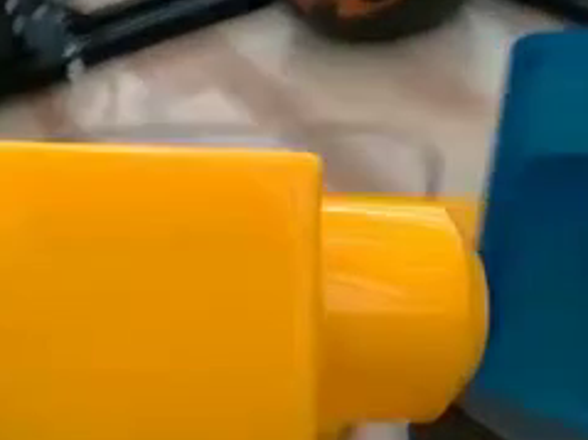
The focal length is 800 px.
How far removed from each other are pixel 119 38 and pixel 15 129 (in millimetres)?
130

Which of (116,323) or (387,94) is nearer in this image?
(116,323)

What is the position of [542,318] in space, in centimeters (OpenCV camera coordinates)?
(10.6, 4.4, 37.5)

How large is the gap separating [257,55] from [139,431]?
1.888 ft

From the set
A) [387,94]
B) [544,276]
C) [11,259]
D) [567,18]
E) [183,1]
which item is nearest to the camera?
[11,259]

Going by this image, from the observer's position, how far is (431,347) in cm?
8.7

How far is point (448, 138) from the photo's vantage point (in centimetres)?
50.4

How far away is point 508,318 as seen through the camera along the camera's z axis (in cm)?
37.6

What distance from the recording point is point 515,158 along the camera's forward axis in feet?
1.387

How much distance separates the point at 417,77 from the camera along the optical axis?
0.572 meters

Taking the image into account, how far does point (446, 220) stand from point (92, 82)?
1.892 ft

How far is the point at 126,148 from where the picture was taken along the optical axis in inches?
3.13

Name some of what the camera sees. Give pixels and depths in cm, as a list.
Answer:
- brick (156,409): 7.5 cm

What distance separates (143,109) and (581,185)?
0.294 meters

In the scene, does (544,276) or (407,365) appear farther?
(544,276)

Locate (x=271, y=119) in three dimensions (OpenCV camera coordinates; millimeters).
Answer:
(-17, -67, 549)

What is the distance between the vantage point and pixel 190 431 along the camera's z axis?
0.075 meters

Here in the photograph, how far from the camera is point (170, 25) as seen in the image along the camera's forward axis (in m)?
0.677
